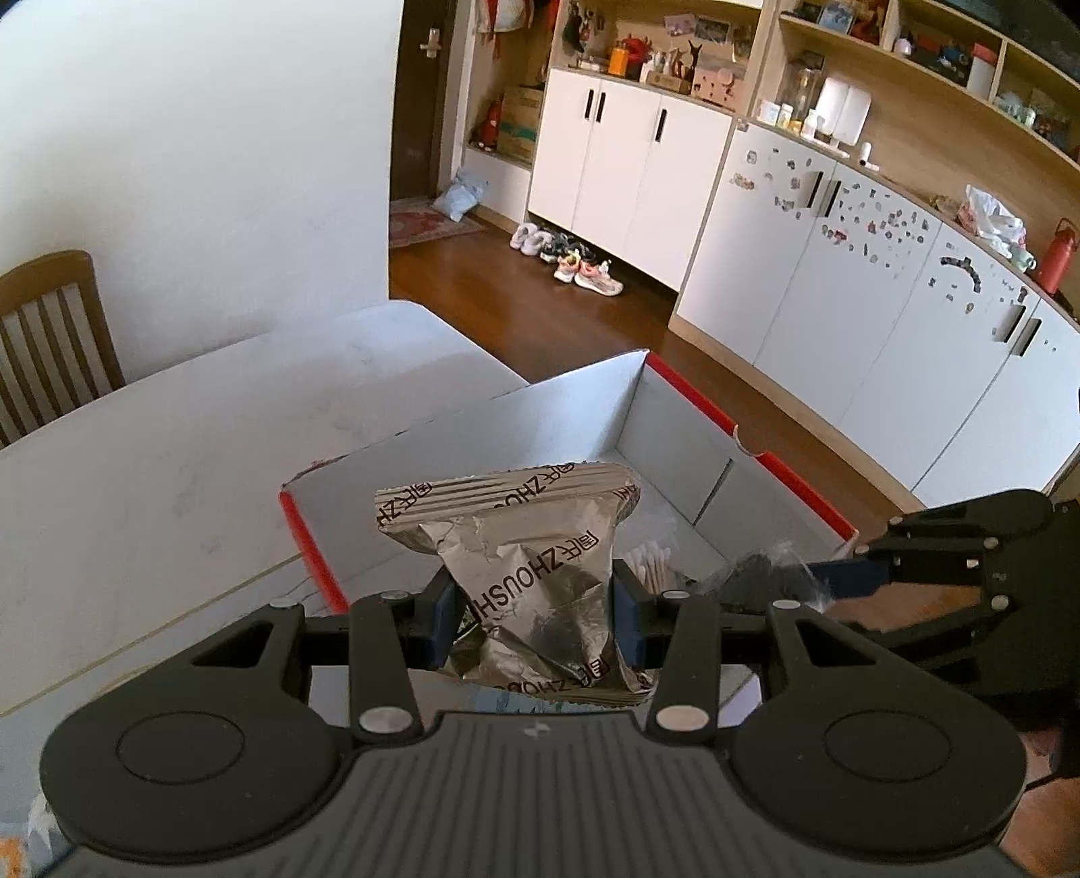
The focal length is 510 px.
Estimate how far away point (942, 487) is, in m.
1.373
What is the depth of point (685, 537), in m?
0.387
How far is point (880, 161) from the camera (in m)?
1.300
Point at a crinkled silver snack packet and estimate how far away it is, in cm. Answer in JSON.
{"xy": [526, 541], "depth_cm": 12.8}
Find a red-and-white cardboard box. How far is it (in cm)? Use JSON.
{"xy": [717, 501], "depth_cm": 36.4}
